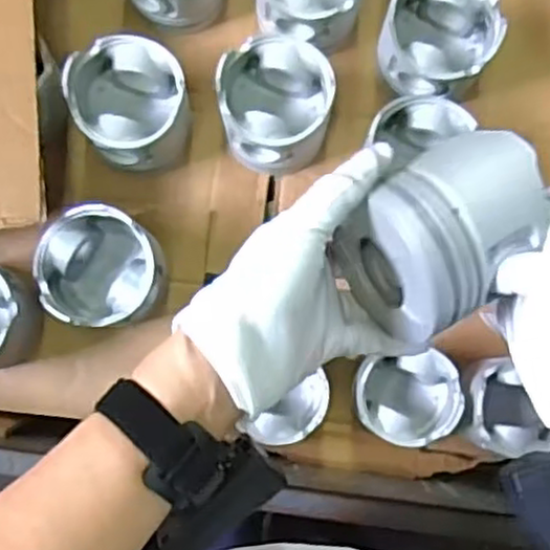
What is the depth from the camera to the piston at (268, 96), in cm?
64.7
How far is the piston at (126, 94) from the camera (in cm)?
64.0
